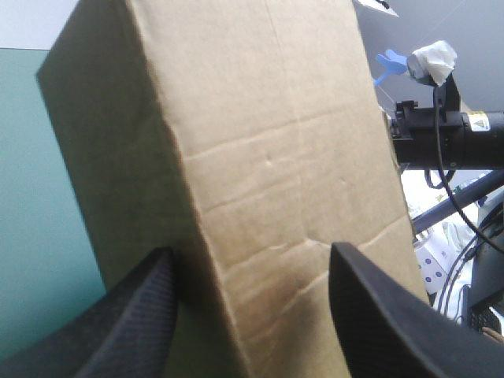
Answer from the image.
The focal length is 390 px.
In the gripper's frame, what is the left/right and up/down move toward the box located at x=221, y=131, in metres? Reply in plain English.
The alignment correction needed for the box located at x=221, y=131 in the gripper's frame is 0.009 metres left and 0.042 metres up.
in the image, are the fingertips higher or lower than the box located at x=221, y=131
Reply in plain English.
In the image, the fingertips appear lower than the box located at x=221, y=131.
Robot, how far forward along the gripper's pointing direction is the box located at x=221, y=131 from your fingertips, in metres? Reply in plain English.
Depth-wise, along the approach, the box located at x=221, y=131 lies in front of the fingers by 0.009 metres.
